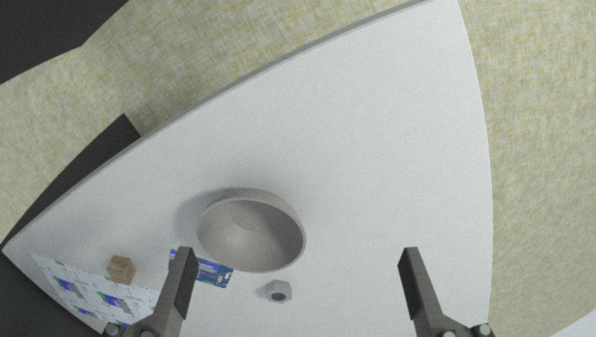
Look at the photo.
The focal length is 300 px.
Query: How far to go forward till I'm level with the cube at pixel (x=121, y=269)? [mm] Number only.
Result: 122
Query: How much more forward travel do the fingers need to be level with the bowl at pixel (x=251, y=231)? [mm] Number only.
Result: 142
Query: Does the card at pixel (x=209, y=271) lie closer than 650 mm to the tips of the claw? (Y/N)
Result: Y
